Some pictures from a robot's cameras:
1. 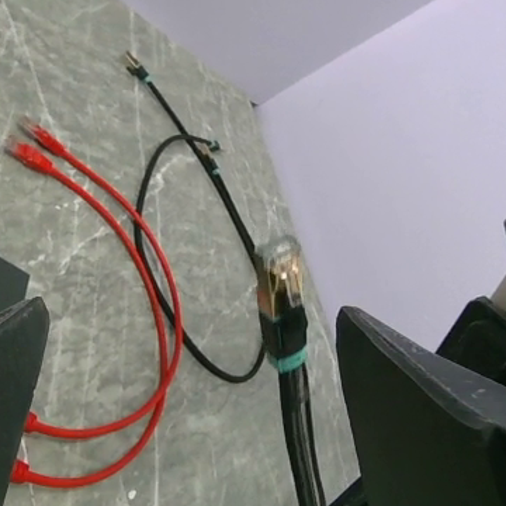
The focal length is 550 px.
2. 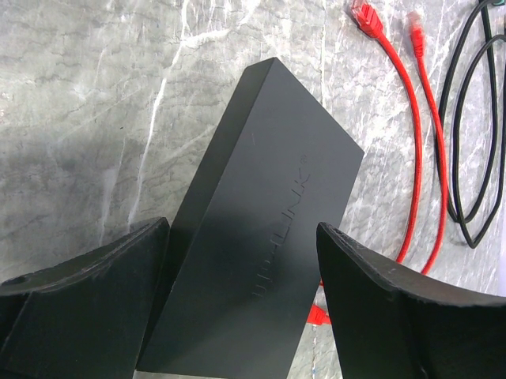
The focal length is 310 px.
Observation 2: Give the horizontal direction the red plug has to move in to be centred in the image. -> Left.
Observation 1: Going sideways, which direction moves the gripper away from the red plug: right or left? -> Right.
